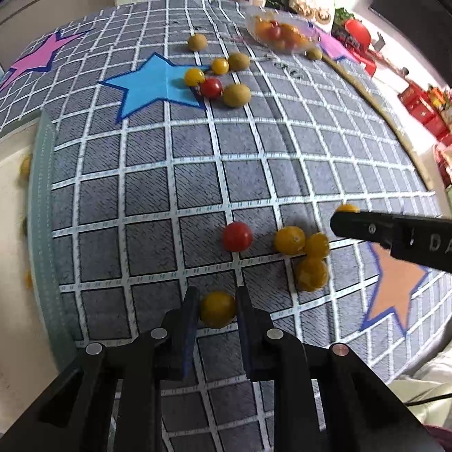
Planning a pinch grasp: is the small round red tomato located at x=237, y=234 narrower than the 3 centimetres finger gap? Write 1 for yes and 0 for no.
1

